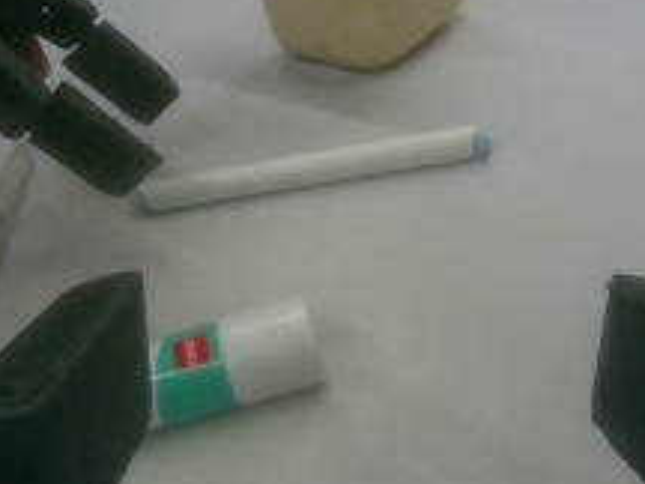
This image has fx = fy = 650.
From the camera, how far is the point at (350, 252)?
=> 23.2 cm
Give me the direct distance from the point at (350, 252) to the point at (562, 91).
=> 12.6 cm
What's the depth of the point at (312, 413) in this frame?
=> 18.5 cm
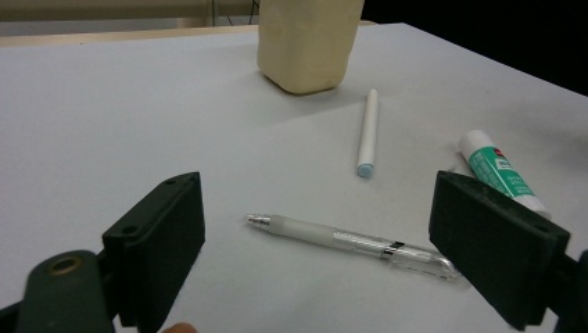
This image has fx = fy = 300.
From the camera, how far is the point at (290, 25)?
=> 26.6 cm
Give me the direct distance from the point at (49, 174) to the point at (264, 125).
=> 16.1 cm
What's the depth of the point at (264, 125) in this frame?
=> 27.5 cm
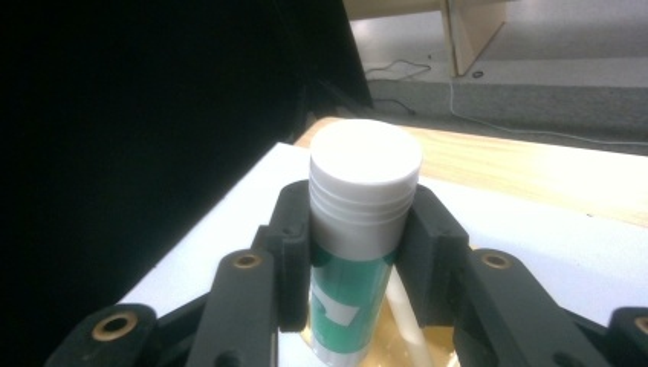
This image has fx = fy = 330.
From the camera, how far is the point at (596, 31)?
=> 151.6 cm
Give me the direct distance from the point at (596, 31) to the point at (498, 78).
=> 48.7 cm
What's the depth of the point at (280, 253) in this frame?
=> 7.3 cm
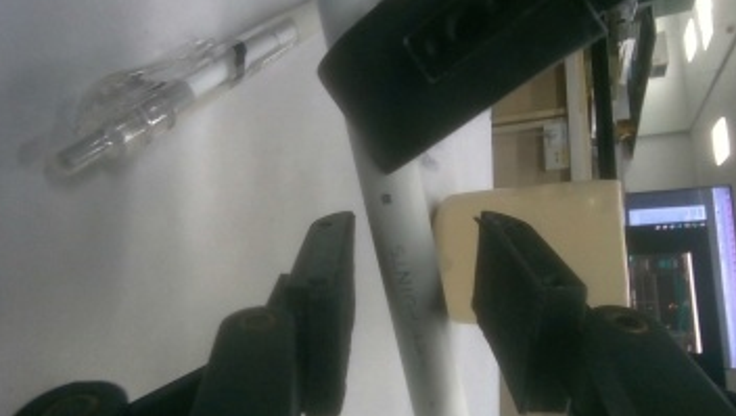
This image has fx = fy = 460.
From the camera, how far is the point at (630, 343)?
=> 6.2 cm
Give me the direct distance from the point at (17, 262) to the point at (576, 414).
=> 10.2 cm
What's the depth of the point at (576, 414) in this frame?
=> 6.7 cm
